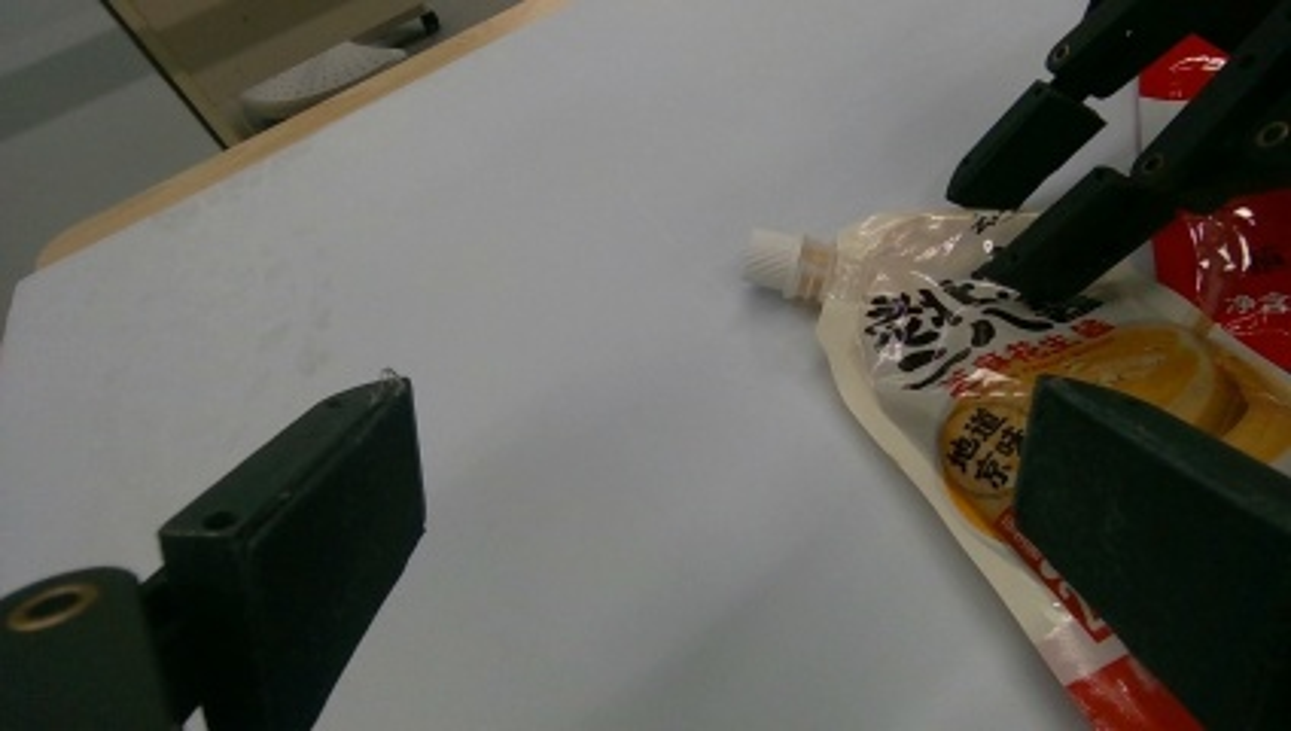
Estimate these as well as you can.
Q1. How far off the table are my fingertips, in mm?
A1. approx. 69 millimetres

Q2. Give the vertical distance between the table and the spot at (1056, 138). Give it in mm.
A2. approx. 27 millimetres

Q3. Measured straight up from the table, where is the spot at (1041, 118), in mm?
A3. approx. 34 millimetres

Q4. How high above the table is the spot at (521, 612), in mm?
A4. approx. 0 millimetres

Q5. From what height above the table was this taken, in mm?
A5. approx. 162 millimetres

